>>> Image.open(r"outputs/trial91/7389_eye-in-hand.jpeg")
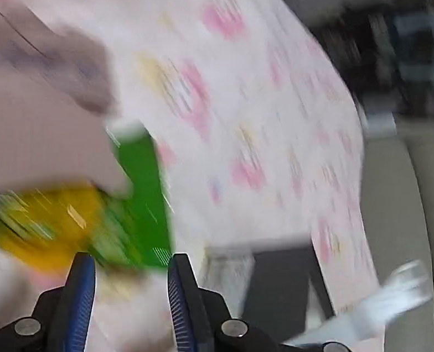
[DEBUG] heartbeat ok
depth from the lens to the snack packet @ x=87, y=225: 0.164 meters
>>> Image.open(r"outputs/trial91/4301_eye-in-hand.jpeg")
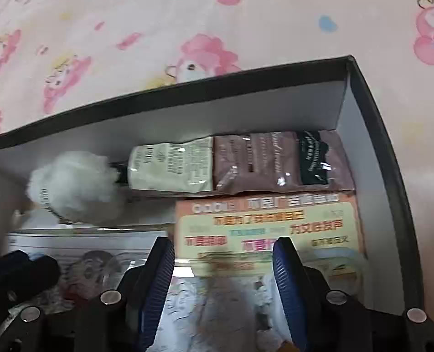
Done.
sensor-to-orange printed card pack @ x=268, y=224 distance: 0.152 meters
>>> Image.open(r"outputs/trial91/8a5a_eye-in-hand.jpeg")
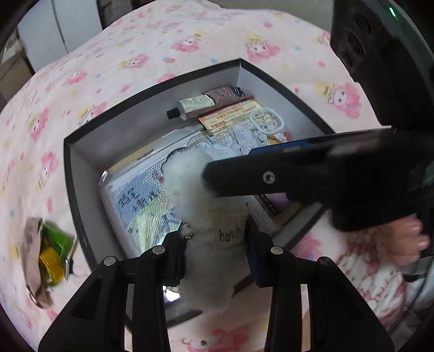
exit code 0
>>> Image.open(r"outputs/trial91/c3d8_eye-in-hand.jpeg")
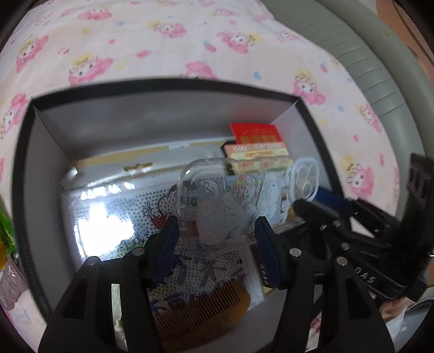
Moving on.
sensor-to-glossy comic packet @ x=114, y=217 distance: 0.110 meters
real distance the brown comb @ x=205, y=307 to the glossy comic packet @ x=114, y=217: 0.109 meters
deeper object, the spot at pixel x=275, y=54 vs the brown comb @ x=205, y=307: the spot at pixel x=275, y=54
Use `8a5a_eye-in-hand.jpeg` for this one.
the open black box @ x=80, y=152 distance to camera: 0.169 meters
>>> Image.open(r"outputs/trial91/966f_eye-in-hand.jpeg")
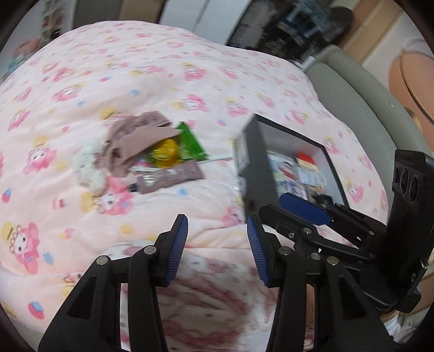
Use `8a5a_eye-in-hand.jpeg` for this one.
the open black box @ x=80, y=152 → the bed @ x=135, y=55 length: 0.369 meters
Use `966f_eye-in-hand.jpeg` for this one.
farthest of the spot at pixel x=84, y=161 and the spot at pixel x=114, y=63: the spot at pixel x=114, y=63
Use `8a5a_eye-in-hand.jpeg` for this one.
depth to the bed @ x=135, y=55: 0.344 meters
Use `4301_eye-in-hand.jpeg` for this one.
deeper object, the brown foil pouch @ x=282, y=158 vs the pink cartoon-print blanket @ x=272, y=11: the pink cartoon-print blanket
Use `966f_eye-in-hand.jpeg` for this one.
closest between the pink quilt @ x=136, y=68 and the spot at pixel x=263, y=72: the pink quilt @ x=136, y=68
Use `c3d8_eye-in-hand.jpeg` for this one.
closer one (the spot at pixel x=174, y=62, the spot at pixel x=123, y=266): the spot at pixel x=123, y=266
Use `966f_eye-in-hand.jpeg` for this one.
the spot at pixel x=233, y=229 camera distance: 0.287 meters
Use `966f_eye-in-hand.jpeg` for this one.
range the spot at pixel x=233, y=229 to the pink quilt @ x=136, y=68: 0.494 meters
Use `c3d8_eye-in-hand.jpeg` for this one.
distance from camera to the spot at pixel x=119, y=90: 0.088 meters
